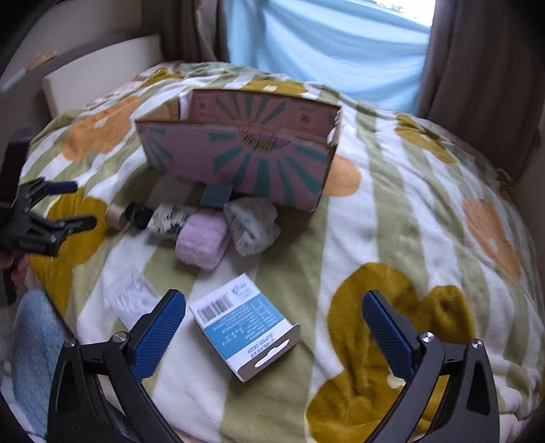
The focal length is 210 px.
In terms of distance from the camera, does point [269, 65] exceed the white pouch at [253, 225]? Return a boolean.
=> true
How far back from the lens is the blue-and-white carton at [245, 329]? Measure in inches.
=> roughly 6.5 inches
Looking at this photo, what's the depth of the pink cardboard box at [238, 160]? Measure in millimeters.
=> roughly 252 millimeters
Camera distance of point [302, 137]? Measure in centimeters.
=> roughly 20.4 centimeters
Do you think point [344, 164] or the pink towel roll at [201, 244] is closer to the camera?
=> the pink towel roll at [201, 244]
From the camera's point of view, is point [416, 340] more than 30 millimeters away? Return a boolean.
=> true
